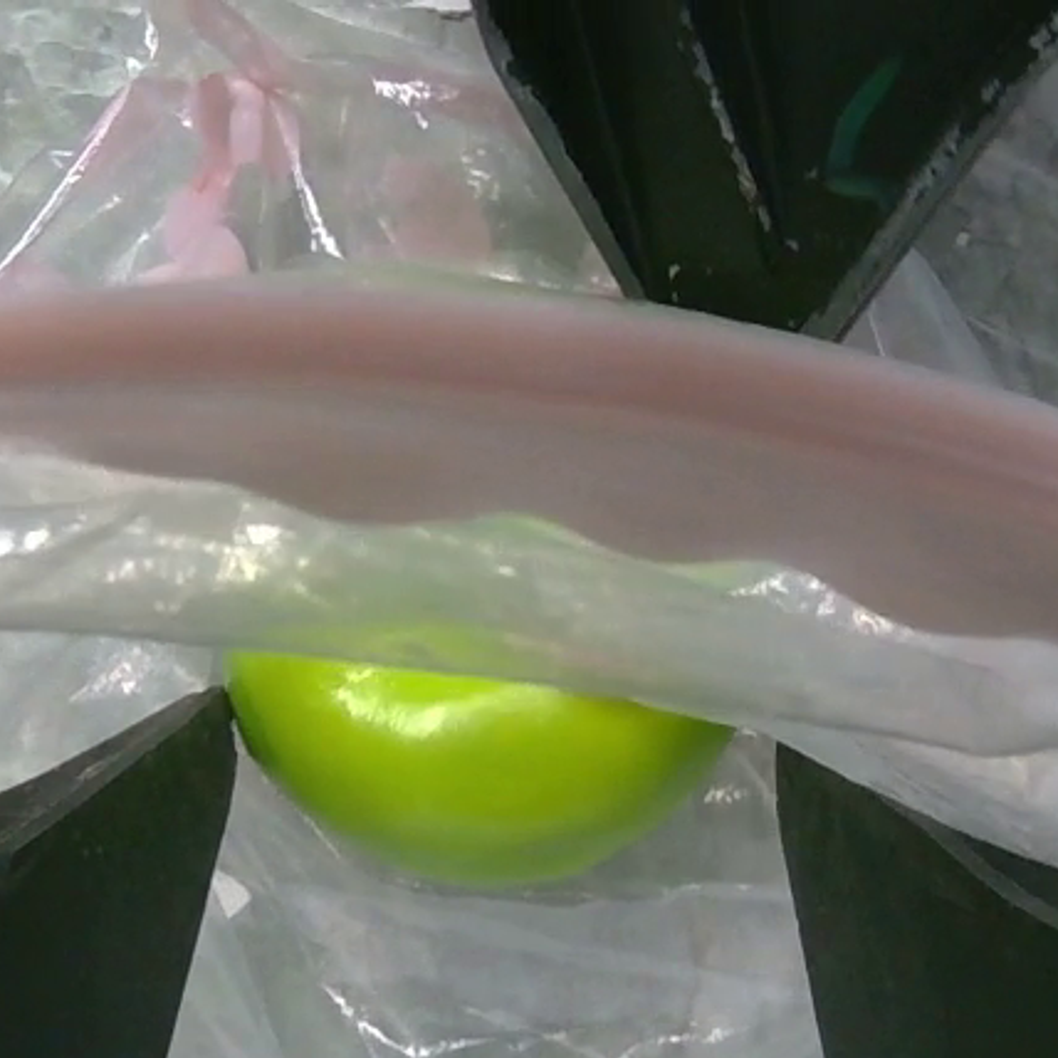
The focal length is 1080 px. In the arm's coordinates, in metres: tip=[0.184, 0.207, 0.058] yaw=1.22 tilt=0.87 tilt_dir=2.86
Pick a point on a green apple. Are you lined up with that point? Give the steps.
Green apple: at (473, 767)
Going straight down, the gripper lands at: (497, 722)
Gap right in the picture ≈ -0.002 m
Gap up in the picture ≈ -0.005 m
Picture right, in the arm's axes = (cos(yaw), sin(yaw)) = (cos(1.22), sin(1.22)) = (0.344, 0.939)
Picture up, in the arm's axes = (-sin(yaw), cos(yaw)) = (-0.939, 0.344)
Move = gap right × picture right + gap up × picture up = -0.002 × (0.344, 0.939) + (-0.005) × (-0.939, 0.344) = (0.004, -0.004) m
New position = tip + move = (0.184, 0.207) + (0.004, -0.004) = (0.188, 0.203) m
Length of the move = √(0.004² + (-0.004)²) = 0.006 m
Lined up (within 0.02 m)? 0.006 < 0.02, so yes
